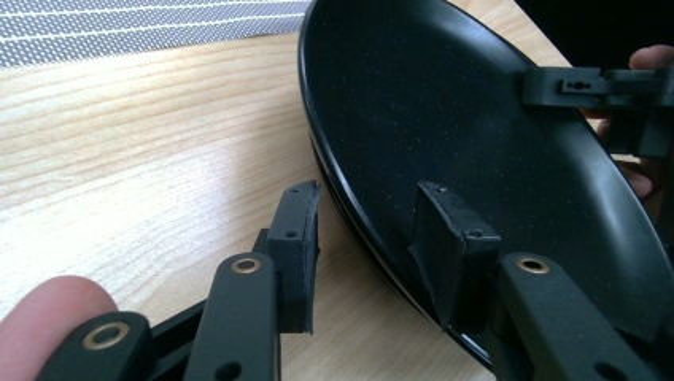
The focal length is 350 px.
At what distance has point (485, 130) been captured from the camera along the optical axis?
204 mm

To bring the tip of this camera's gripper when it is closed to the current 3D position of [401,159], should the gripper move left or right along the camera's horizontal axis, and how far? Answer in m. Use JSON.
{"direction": "right", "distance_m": 0.021}

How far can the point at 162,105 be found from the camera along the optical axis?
0.492 ft

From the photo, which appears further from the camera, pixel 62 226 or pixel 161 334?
pixel 62 226

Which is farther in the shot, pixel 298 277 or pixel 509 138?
pixel 509 138

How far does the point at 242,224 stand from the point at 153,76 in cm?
7.9

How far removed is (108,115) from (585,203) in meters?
0.247

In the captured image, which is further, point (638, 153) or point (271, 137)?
point (638, 153)

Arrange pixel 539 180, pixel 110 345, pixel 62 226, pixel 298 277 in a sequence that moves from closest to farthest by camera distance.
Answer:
pixel 110 345
pixel 298 277
pixel 62 226
pixel 539 180

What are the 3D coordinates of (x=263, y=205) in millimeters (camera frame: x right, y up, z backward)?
(-32, -6, -150)

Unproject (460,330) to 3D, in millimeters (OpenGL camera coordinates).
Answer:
(28, -32, -78)

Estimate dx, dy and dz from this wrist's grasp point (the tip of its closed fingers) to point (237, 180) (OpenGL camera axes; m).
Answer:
(-0.053, 0.012, -0.036)

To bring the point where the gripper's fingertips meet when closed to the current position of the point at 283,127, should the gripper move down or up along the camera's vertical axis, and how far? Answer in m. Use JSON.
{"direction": "up", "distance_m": 0.039}

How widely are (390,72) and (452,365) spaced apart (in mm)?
146

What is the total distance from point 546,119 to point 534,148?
24mm

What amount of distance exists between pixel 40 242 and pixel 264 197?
7.7 centimetres

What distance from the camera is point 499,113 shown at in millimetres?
212

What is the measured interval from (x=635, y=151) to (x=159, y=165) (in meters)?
0.263

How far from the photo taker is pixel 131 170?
5.20 inches

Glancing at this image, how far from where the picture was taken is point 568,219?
0.193 meters

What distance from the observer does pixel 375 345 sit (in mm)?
143

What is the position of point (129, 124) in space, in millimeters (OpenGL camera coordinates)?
(-85, 27, -140)

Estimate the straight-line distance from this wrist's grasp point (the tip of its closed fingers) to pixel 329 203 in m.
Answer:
0.053

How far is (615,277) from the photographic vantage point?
176 mm

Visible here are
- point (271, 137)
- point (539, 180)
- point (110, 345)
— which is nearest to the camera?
point (110, 345)

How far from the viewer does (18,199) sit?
0.369 feet

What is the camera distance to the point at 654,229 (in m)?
0.184
